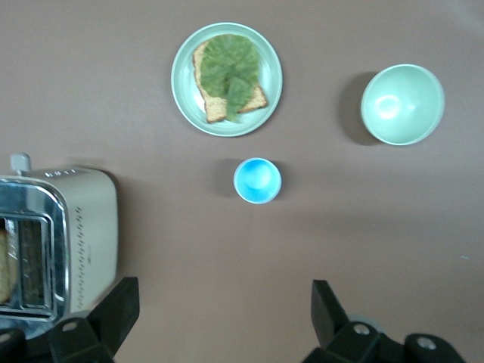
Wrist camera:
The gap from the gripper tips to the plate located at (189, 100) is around 44.8 centimetres.
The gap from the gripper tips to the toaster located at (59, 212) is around 35.8 centimetres.
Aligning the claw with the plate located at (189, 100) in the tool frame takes 9.2 centimetres to the left and 18.5 centimetres up.
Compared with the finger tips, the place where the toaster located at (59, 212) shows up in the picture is higher.
